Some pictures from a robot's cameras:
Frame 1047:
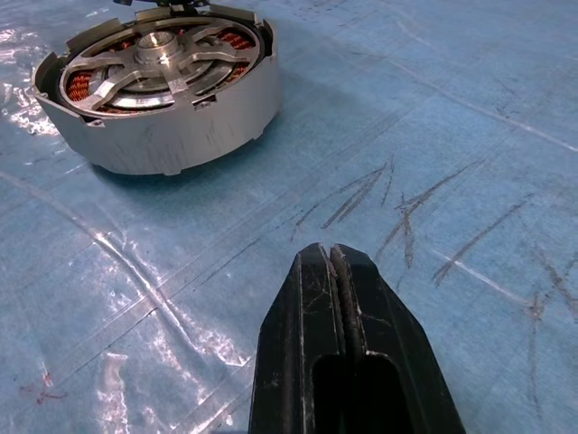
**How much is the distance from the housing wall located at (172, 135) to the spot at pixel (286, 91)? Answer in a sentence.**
As the crow flies, the housing wall located at (172, 135) to the spot at pixel (286, 91) is 77 mm.

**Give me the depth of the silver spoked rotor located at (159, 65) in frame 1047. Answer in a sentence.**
The estimated depth of the silver spoked rotor located at (159, 65) in frame 1047 from the camera is 143 mm.

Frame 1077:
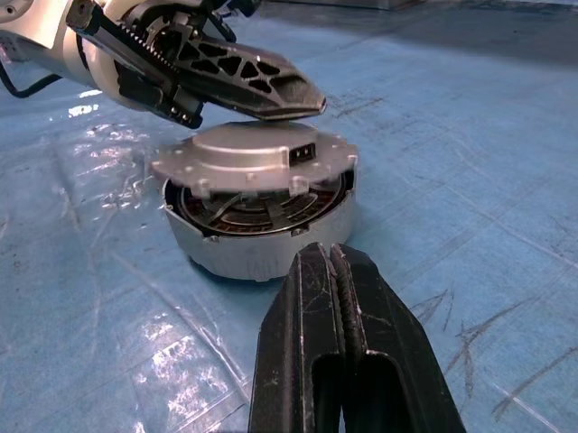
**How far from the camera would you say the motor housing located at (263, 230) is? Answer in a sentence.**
The motor housing located at (263, 230) lies at roughly 144 mm from the camera.

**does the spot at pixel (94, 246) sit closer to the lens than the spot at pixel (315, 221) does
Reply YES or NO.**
NO

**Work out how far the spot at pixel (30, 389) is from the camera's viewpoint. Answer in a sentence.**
The spot at pixel (30, 389) is at a depth of 139 mm.

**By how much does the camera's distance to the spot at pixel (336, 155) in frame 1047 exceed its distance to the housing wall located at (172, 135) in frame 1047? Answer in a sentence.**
With the housing wall located at (172, 135) in frame 1047 set to zero depth, the spot at pixel (336, 155) in frame 1047 sits at 24 mm.

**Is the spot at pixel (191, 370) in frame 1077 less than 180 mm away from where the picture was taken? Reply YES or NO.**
YES

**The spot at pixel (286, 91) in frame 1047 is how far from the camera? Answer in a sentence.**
From where the picture was taken, the spot at pixel (286, 91) in frame 1047 is about 177 mm away.

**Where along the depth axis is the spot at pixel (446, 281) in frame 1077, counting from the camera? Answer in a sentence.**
In camera coordinates, the spot at pixel (446, 281) in frame 1077 has a depth of 157 mm.

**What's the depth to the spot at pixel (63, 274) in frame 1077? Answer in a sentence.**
Looking through the camera, the spot at pixel (63, 274) in frame 1077 is about 190 mm away.

